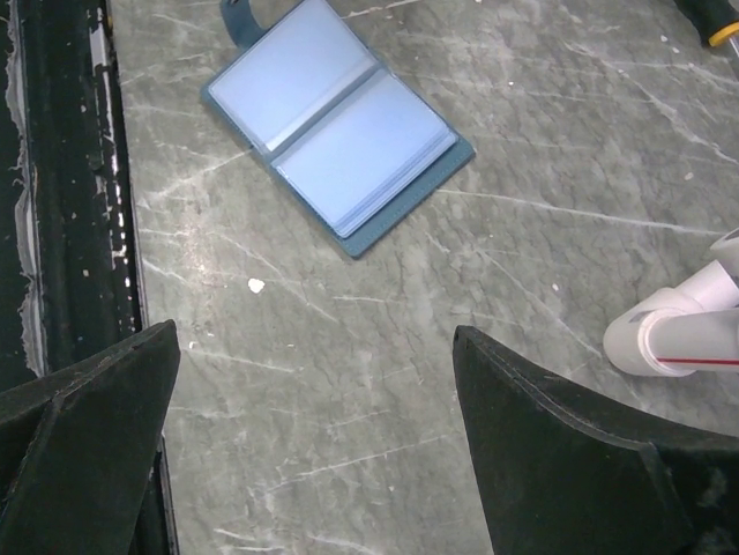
Estimate the camera's range to the surface at (648, 143). [meters]
Answer: 0.323
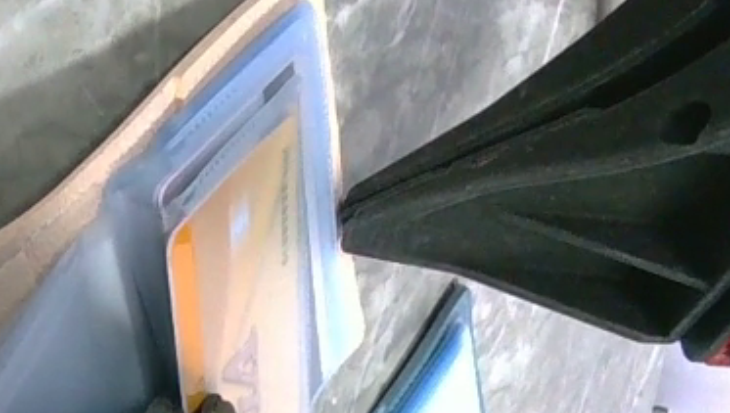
Estimate the camera's range to the surface at (345, 241). [meters]
Answer: 0.204
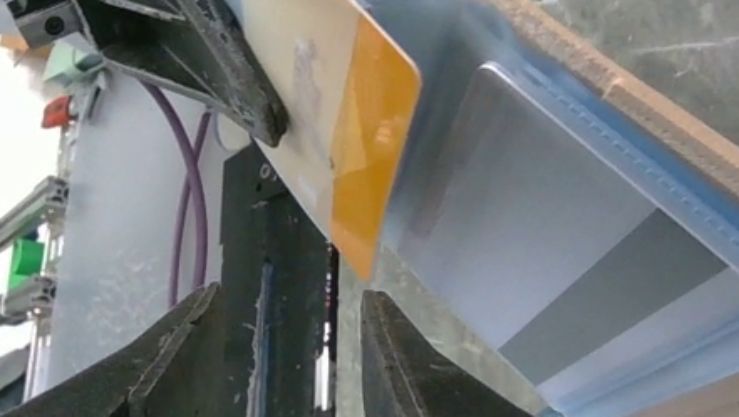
Estimate the camera's range to the surface at (461, 236). [meters]
Answer: 0.154
